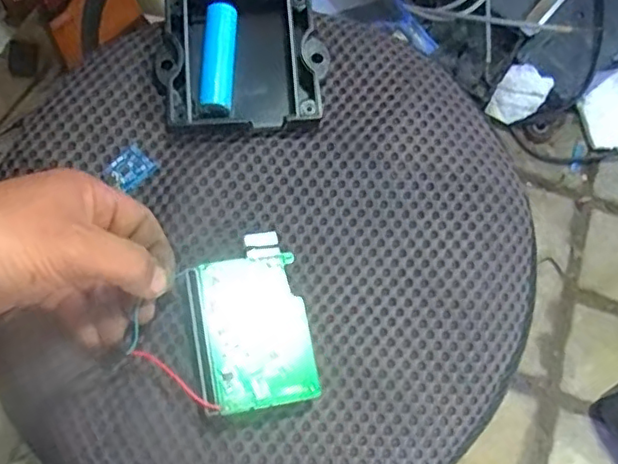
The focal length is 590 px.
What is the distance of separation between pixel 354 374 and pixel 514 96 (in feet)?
1.304

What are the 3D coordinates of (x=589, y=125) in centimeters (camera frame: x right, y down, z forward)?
(29.3, -11.1, 62.1)

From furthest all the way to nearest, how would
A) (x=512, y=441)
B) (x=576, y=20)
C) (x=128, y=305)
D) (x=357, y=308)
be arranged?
(x=576, y=20) > (x=512, y=441) > (x=357, y=308) > (x=128, y=305)

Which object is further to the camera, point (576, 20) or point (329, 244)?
point (576, 20)

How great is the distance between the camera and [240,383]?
0.976ft

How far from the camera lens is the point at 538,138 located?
617 millimetres

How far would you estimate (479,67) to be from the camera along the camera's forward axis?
613mm

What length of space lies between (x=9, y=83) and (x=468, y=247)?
0.495 meters

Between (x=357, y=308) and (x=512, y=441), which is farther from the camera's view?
(x=512, y=441)

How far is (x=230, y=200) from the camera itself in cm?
34.7

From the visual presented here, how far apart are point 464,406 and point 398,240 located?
97mm

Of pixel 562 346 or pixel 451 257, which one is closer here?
pixel 451 257

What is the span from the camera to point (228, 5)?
0.358 metres

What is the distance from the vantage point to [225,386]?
0.971 ft

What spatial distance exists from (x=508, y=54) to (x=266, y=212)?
384mm

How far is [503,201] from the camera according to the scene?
0.346 metres

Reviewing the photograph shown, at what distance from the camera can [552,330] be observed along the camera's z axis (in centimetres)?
55.8

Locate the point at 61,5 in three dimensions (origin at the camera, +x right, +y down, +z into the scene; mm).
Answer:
(-232, -212, 558)

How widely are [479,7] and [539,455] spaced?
0.420 m

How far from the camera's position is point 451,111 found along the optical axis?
0.363 m

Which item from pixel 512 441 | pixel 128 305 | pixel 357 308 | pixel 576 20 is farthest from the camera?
pixel 576 20

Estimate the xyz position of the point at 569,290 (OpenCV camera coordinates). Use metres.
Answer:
(0.251, 0.056, 0.573)

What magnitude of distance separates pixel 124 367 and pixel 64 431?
42 millimetres
